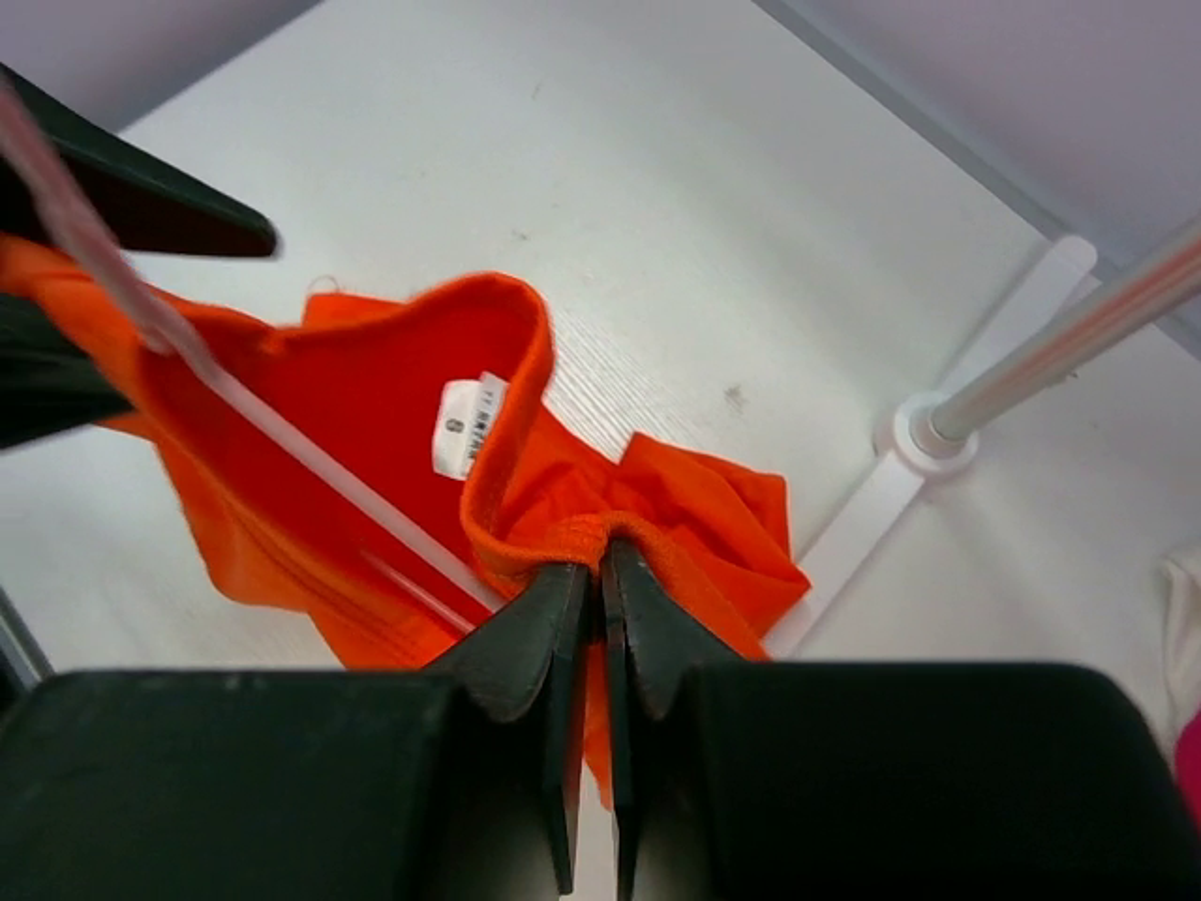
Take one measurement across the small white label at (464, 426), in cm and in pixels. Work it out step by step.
Real span ≈ 2.3 cm
Edges: (452, 478), (476, 381)
Span in pixels = √((476 − 452)² + (478 − 381)²) = 100 px
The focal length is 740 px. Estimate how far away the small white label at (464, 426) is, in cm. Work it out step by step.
Distance = focal length × real span ÷ span in pixels = 740 × 2.3 ÷ 100 = 17.0 cm
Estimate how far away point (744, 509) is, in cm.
43.8
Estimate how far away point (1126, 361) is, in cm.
50.2
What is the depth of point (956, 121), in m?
0.560
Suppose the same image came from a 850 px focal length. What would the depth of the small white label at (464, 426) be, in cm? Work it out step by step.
Distance = focal length × real span ÷ span in pixels = 850 × 2.3 ÷ 100 = 19.5 cm
